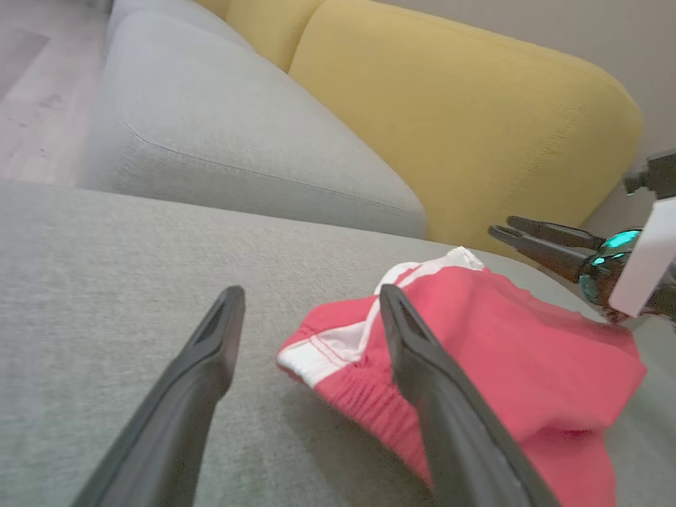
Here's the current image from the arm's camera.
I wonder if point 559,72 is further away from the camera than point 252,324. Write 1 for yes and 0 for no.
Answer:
1
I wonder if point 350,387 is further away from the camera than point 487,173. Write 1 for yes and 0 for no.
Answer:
0
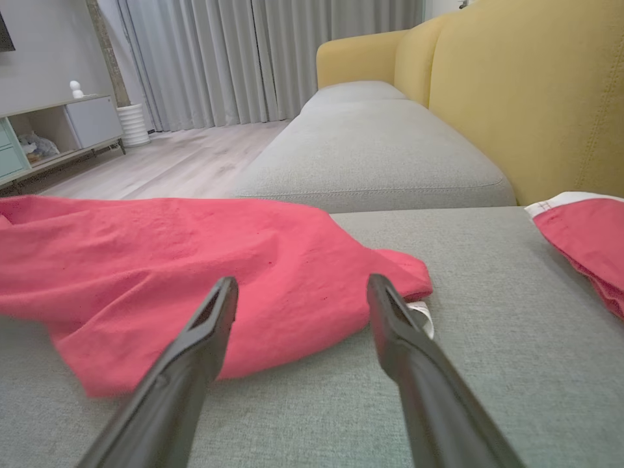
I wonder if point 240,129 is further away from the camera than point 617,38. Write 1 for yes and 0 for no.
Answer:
1
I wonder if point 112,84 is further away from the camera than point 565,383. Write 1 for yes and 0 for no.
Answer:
1
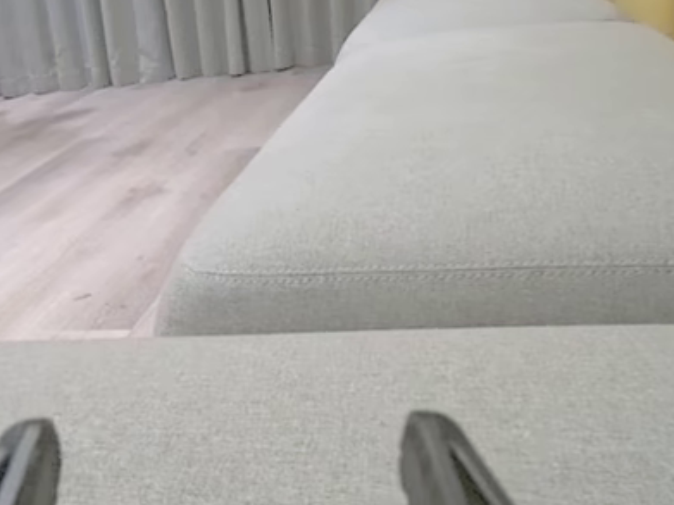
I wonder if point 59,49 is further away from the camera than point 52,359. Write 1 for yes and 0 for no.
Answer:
1
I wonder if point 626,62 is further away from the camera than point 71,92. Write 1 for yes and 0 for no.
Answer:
0
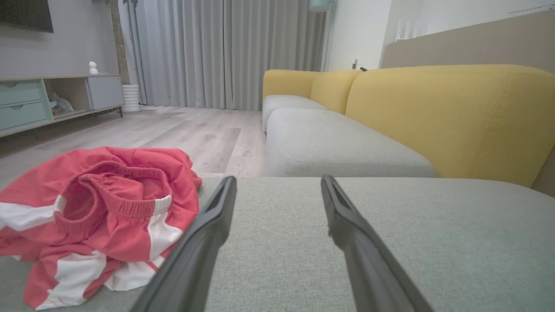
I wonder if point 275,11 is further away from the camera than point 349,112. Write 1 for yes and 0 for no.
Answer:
1
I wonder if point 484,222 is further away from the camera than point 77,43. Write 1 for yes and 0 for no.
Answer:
0
